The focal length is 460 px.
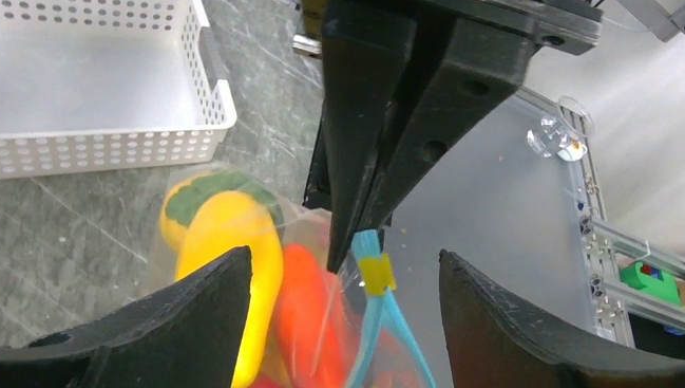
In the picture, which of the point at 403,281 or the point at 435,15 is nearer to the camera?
the point at 435,15

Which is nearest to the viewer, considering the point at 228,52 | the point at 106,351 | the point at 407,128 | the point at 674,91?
the point at 106,351

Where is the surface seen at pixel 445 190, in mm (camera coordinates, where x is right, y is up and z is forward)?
(160, 5, 698)

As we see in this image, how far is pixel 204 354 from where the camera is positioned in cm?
10.7

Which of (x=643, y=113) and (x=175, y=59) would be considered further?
(x=643, y=113)

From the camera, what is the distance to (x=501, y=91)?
11.2 centimetres

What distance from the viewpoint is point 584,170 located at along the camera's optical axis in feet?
2.956

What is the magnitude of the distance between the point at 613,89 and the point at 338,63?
1.151 m

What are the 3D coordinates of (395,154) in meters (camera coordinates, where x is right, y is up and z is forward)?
(0.017, 0.012, 0.146)

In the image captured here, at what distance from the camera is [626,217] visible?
5.315 ft

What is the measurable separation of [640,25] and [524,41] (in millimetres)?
841

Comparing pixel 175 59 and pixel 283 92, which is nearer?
pixel 175 59

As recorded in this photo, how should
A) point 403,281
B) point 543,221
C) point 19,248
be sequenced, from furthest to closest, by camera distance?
point 543,221 > point 403,281 > point 19,248

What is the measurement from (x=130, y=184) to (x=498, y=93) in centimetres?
47.2

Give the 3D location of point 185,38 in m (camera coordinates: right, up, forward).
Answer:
(-0.199, 0.197, 0.592)

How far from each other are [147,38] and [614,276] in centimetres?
82.6

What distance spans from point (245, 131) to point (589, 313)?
1.966ft

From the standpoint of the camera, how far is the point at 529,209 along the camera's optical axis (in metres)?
0.764

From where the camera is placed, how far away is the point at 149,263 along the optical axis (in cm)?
47.0

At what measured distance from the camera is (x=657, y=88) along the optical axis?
1.056m

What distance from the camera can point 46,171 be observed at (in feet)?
1.518

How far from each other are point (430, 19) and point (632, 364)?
85 millimetres

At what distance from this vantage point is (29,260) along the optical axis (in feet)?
1.404
